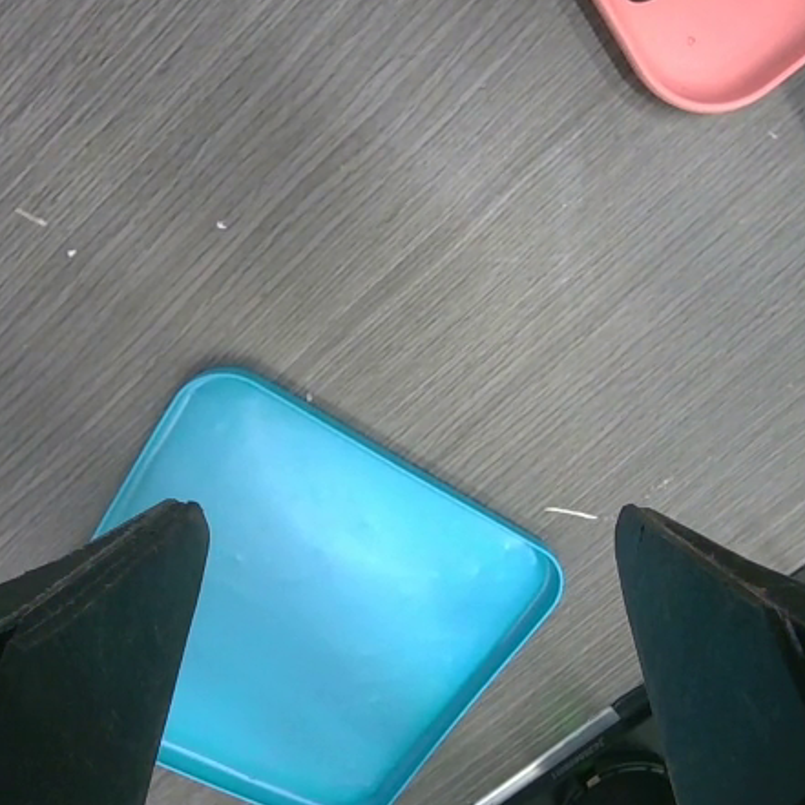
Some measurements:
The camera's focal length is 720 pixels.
If you want to line up with the pink tray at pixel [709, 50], is it a left or a right move?
right
how far ahead along the gripper direction is the pink tray
No need to be exact.
18 cm
